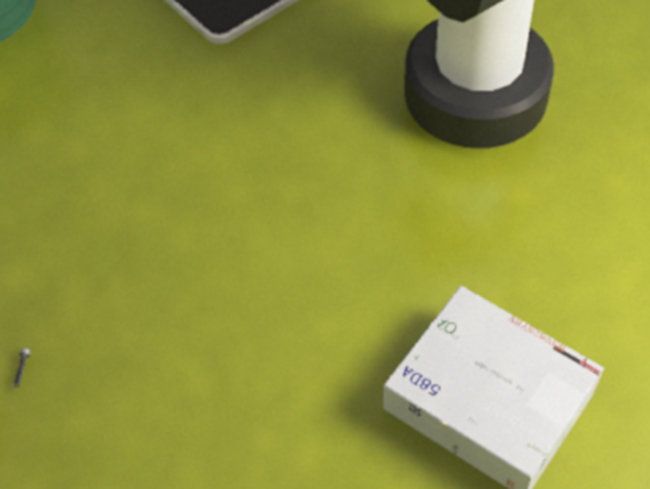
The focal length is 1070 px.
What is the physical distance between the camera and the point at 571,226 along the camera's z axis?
62.0 cm

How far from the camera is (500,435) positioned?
0.517 m

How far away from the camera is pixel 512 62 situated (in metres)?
0.624

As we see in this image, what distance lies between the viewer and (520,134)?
0.650 metres

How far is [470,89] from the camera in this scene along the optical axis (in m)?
0.637

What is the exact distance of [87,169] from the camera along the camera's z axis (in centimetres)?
65.9

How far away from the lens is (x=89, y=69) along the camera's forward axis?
707 millimetres

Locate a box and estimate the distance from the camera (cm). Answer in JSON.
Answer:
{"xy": [492, 389], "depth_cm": 53.2}
